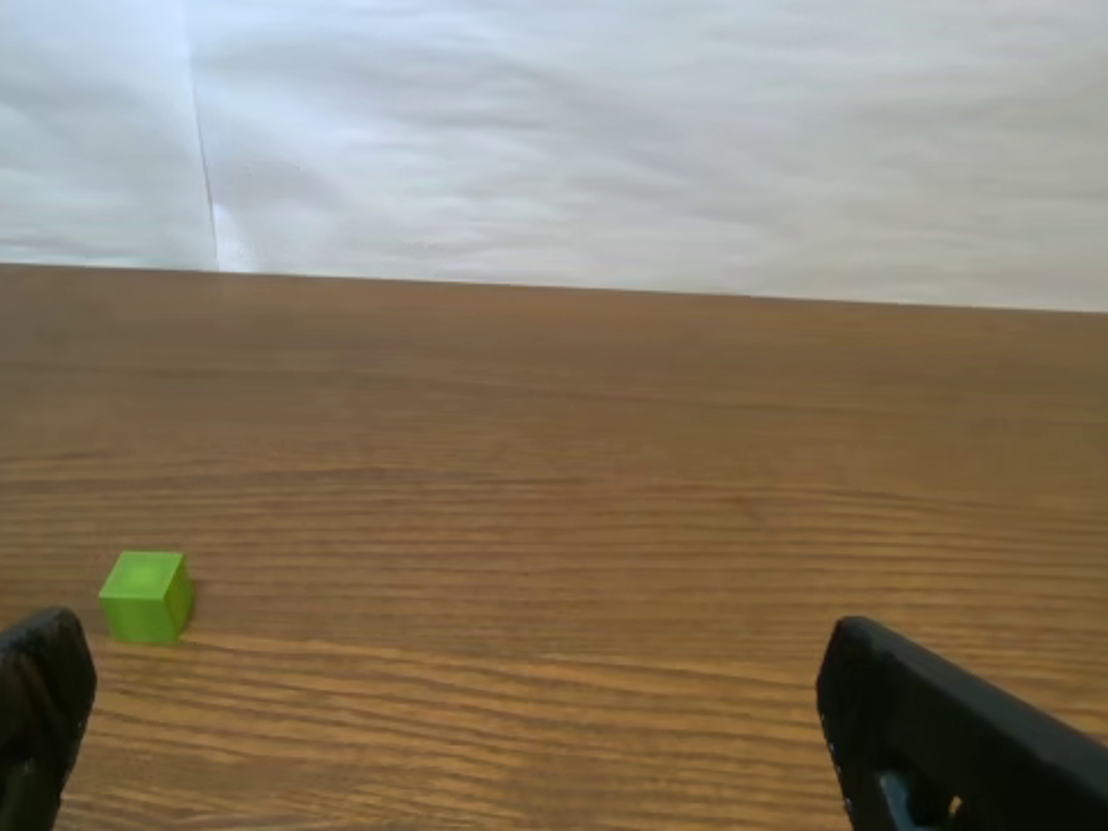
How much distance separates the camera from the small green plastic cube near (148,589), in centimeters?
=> 30.0cm
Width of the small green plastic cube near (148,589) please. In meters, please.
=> 0.036m
